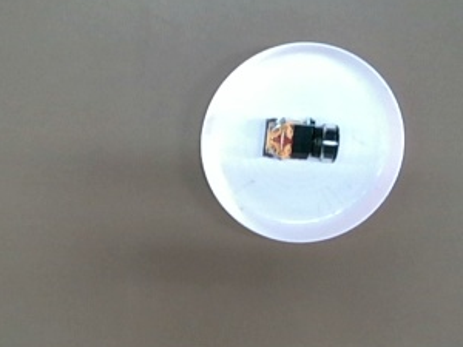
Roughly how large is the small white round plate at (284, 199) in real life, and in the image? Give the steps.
Real size ≈ 18.5 cm
Opposite edges: (201, 141), (403, 141)
Size in the image = 403 − 201 = 202 px
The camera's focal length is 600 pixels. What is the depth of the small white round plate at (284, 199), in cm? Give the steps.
Distance = focal length × real size / size in the image = 600 × 18.5 / 202 = 55.0 cm
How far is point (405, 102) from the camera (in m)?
0.553
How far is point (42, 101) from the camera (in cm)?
56.3
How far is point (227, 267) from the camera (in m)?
0.590
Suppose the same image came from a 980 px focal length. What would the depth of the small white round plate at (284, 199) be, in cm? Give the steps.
Distance = focal length × real size / size in the image = 980 × 18.5 / 202 = 89.8 cm
